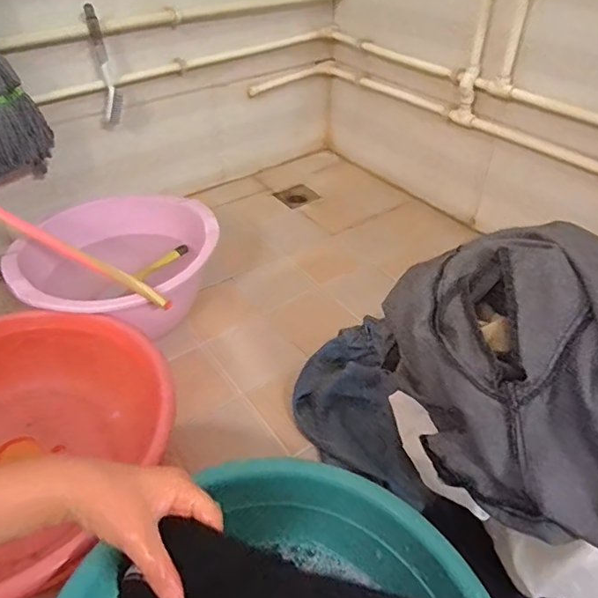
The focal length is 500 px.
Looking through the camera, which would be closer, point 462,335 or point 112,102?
point 462,335

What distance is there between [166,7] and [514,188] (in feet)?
2.928

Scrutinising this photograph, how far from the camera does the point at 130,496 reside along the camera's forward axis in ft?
1.206

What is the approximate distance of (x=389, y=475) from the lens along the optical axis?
29.67 inches

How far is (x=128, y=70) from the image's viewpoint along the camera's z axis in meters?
1.101

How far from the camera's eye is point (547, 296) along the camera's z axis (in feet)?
1.642

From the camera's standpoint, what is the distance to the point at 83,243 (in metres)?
1.067

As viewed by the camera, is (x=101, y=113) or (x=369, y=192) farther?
(x=369, y=192)

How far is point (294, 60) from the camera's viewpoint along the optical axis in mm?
1364

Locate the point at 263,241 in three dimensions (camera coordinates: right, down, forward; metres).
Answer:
(-0.090, -0.146, 1.242)

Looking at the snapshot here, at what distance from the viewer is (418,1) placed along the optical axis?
1308 millimetres

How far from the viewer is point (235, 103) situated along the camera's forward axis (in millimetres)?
1329

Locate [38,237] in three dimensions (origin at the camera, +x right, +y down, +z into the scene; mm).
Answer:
(-457, -109, 847)

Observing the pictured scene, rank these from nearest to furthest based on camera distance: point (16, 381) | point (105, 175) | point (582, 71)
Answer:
point (16, 381)
point (582, 71)
point (105, 175)

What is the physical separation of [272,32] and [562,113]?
754 millimetres

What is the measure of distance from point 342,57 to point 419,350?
1132 millimetres

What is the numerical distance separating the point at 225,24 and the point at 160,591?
1.227m

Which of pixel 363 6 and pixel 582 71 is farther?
pixel 363 6

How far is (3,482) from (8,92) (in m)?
0.850

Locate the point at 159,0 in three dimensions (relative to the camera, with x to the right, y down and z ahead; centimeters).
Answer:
(-31.1, -66.7, 105.9)

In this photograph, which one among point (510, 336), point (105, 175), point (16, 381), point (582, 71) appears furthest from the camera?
point (105, 175)

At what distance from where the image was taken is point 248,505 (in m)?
0.587

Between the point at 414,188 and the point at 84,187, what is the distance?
2.907 feet
